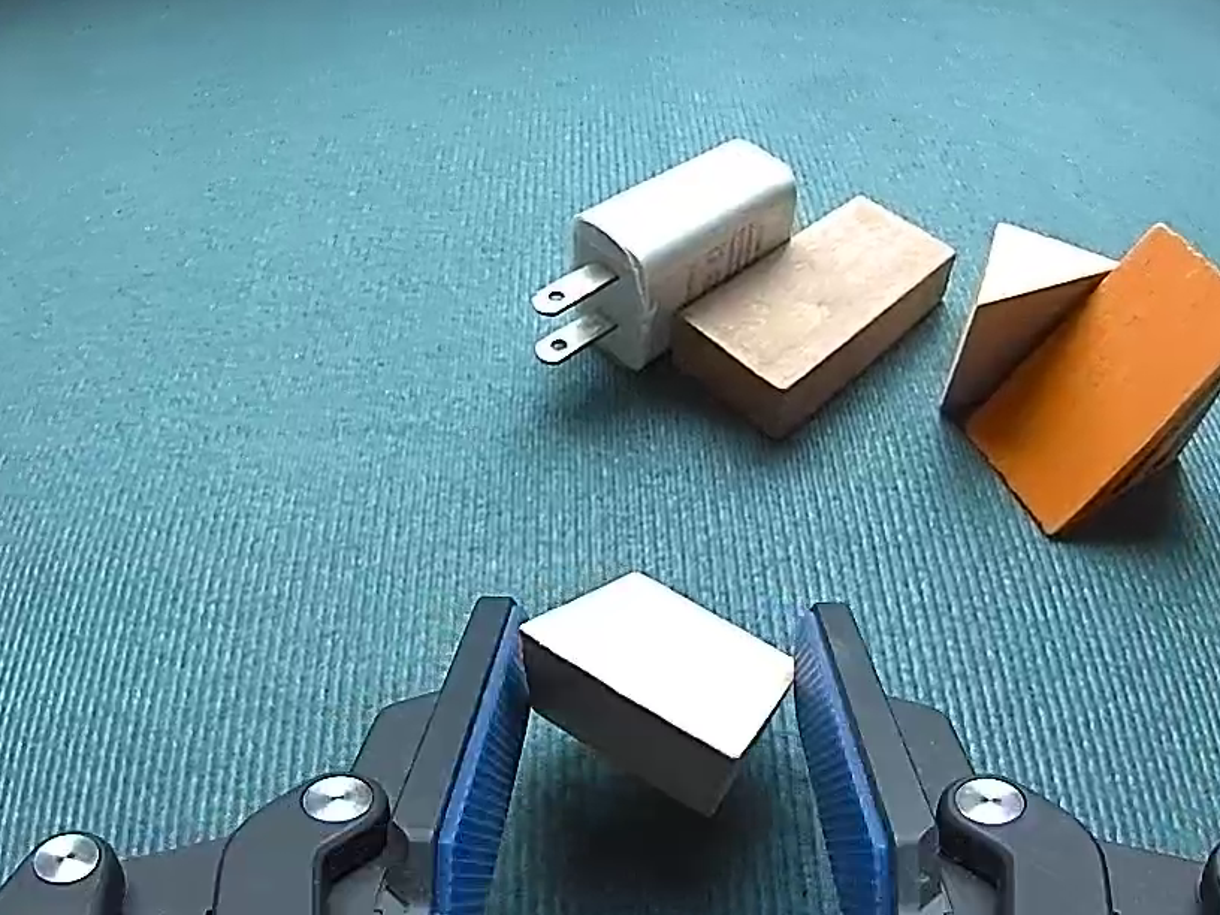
Scanning this image left to right, as in English, would you reach the brown wooden block near (800, 320) after or before the centre?
Answer: After
Which side of the photo, bottom or top, should a crop start from so that the white charger disappears before the small white block near (634, 670)?
Answer: Top
